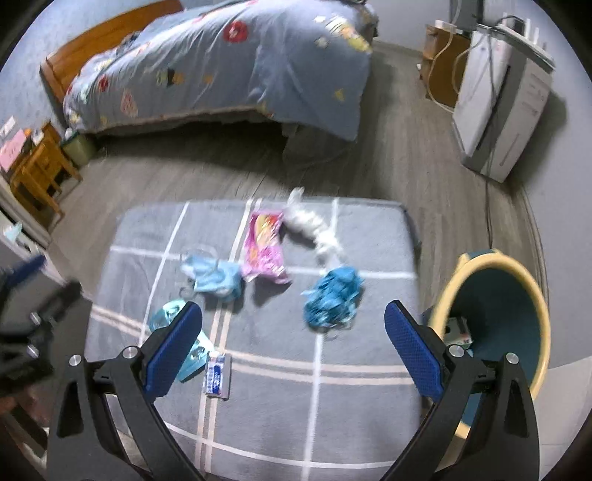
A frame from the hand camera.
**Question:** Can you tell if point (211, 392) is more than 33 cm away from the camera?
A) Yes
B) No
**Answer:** B)

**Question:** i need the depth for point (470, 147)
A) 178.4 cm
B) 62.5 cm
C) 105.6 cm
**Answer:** B)

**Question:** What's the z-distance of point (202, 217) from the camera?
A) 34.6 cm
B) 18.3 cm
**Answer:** A)

